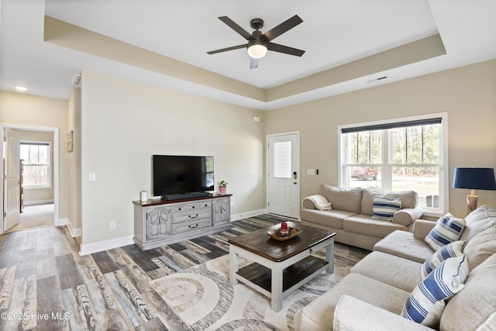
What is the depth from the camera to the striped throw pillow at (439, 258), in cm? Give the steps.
Opposite edges: (420, 270), (466, 242)
Real size across the line of sight ≈ 39.0 cm
Size in the image = √((466 - 420)² + (270 - 242)²) = 54 px
Focal length ≈ 240 px
Depth = focal length × real size / size in the image = 240 × 39.0 / 54 = 173.3 cm
